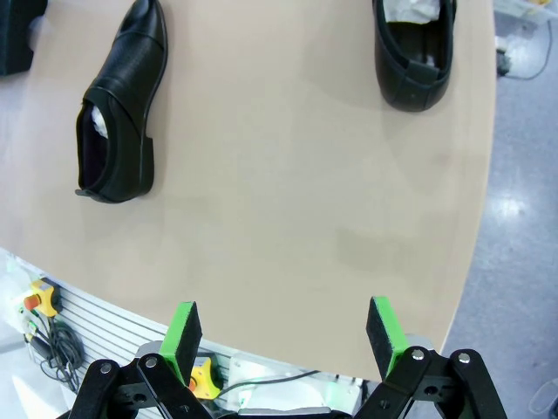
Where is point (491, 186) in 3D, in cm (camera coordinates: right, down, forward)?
(83.2, -11.8, 104.4)

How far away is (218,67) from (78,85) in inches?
10.04

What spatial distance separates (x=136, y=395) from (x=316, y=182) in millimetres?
276

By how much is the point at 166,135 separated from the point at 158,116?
0.029 m

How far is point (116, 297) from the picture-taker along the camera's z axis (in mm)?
436

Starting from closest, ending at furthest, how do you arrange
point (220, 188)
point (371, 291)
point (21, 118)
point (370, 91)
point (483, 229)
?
point (370, 91), point (371, 291), point (220, 188), point (21, 118), point (483, 229)

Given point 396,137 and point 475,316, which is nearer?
point 396,137

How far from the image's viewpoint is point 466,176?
28.6 cm

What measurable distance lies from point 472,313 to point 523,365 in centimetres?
47.3

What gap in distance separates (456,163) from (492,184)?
1001 millimetres

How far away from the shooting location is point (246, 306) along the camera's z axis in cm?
37.6

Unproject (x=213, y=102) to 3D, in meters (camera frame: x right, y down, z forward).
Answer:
(-0.077, -0.132, 0.345)

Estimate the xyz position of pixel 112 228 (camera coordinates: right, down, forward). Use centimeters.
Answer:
(-24.3, 1.7, 41.6)

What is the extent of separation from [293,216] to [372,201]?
86mm

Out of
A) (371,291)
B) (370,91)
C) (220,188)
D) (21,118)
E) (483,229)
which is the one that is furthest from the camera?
(483,229)

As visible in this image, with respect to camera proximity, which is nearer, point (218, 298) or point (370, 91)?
point (370, 91)

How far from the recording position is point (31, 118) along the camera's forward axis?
0.442 m

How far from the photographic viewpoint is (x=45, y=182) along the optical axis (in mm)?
449

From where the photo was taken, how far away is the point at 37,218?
472mm

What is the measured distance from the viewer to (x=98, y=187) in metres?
0.295

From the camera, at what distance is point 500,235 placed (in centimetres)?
105.8

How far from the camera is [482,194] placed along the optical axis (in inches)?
11.18

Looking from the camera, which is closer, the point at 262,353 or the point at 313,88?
the point at 313,88
